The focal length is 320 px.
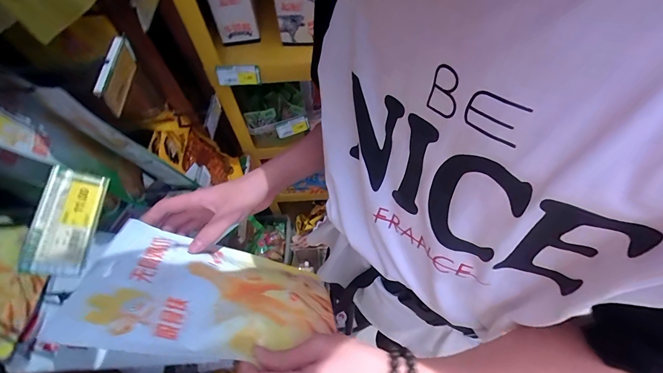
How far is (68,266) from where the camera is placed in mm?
268

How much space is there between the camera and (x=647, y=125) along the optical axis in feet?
0.487

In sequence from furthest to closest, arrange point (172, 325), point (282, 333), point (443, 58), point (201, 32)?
point (201, 32) > point (282, 333) > point (172, 325) > point (443, 58)

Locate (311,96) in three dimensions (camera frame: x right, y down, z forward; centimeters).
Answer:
(-5.9, -26.4, 94.8)

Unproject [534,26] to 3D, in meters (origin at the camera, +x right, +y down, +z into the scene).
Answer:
(0.101, -0.080, 0.162)

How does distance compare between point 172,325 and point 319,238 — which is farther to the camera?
point 319,238

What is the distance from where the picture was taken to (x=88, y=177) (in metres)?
0.292

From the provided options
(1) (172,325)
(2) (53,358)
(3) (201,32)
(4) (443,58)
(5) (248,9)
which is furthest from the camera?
(5) (248,9)

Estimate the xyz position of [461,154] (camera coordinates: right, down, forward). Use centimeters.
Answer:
(9.4, -2.3, 23.3)

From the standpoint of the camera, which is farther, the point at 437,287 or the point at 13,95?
the point at 13,95

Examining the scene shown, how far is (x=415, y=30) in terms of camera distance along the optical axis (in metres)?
0.227

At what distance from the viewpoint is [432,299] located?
0.345m

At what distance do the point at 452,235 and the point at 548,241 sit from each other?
0.228 feet

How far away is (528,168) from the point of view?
197 millimetres

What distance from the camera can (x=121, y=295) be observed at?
0.273m

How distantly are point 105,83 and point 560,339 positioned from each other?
0.508 meters

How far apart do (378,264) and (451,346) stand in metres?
0.188

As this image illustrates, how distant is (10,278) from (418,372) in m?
0.540

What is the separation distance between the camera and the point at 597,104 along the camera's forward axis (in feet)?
0.514

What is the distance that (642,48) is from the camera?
13.7 cm

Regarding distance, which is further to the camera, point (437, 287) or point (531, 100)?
point (437, 287)

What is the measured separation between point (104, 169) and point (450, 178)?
0.497m

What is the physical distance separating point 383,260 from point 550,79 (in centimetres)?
25.7
